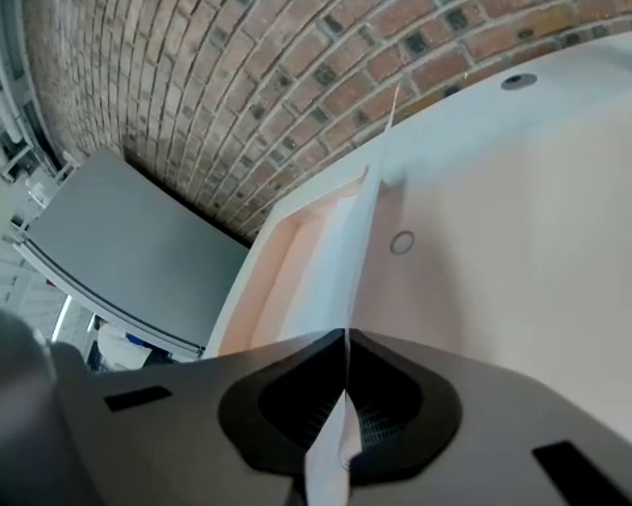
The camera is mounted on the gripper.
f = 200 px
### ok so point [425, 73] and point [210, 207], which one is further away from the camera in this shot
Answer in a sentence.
Comparing how far point [425, 73] and point [210, 207] are from the camera, the farther is point [210, 207].

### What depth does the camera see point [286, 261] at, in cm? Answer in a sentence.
In camera coordinates, point [286, 261] has a depth of 35 cm.

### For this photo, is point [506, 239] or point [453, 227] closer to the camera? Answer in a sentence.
Between point [506, 239] and point [453, 227], the one that comes first in depth is point [506, 239].

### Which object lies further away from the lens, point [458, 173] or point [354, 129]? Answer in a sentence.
Seen from the camera, of point [458, 173] and point [354, 129] the further one is point [354, 129].

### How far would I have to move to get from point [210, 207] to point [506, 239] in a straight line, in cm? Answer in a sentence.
The real-world distance between point [210, 207] and point [506, 239] is approximately 104 cm.

